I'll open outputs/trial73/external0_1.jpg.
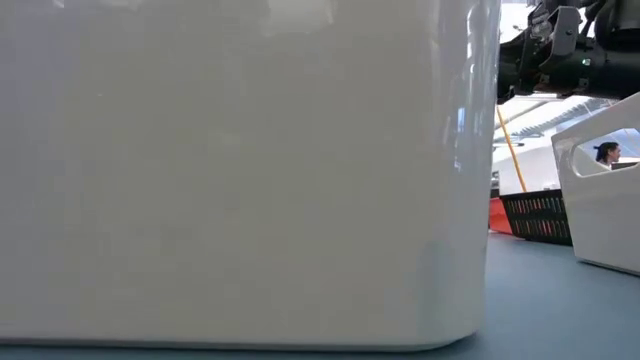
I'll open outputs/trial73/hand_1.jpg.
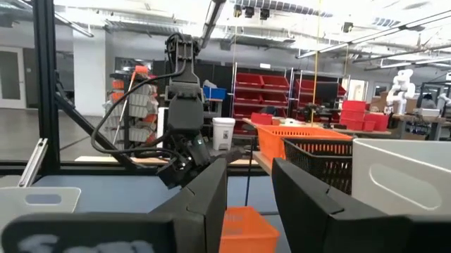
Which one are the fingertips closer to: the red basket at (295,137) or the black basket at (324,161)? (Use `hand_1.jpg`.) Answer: the black basket
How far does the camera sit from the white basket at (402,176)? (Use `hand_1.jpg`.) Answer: approximately 170 millimetres
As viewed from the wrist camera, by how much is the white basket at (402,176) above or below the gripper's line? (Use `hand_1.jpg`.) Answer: down 39 millimetres
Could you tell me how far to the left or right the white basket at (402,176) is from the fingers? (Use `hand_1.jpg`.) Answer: right 121 millimetres
